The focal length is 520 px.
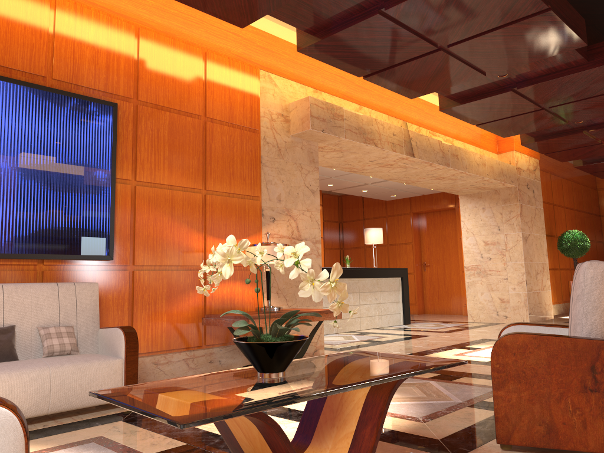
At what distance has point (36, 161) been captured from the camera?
4.29 metres

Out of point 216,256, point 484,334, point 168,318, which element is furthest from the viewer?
point 484,334

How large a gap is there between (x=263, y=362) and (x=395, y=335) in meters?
6.73

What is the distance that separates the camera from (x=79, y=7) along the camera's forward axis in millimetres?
4765

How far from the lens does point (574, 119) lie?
8.07 metres

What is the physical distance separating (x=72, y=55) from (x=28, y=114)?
723mm

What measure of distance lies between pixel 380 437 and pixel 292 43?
204 inches

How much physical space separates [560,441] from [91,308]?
11.2 ft

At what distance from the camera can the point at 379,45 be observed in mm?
5361

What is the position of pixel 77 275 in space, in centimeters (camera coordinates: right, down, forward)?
(-192, 60, 446)

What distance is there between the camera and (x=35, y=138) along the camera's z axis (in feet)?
14.1

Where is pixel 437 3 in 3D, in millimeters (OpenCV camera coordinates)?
(1189, -1772, 4590)

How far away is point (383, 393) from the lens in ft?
7.67

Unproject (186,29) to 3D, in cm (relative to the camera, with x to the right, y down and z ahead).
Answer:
(-125, -189, 563)

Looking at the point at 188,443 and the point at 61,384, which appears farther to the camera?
the point at 61,384

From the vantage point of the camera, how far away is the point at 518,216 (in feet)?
34.9

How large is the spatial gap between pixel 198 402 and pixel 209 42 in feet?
15.8

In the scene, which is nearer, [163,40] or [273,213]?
[163,40]

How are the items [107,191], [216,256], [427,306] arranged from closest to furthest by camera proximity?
[216,256] < [107,191] < [427,306]

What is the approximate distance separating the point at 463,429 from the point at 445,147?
20.5 ft

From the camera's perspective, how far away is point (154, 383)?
84.2 inches

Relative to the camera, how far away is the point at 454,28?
16.5 ft

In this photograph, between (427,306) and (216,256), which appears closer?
(216,256)
